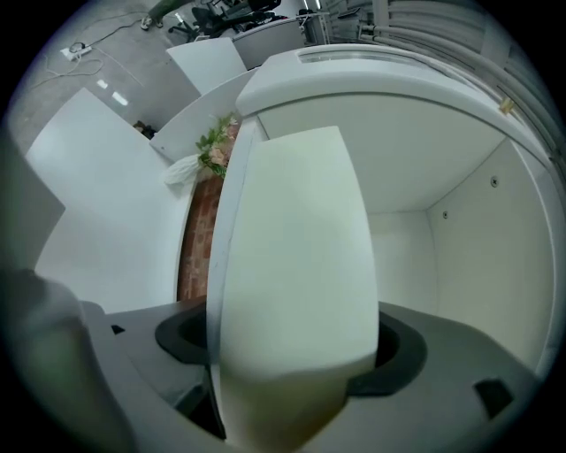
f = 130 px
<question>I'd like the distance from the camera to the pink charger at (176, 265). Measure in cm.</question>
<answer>not in this picture</answer>
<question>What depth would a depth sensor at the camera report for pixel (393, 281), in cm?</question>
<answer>20.3 centimeters</answer>
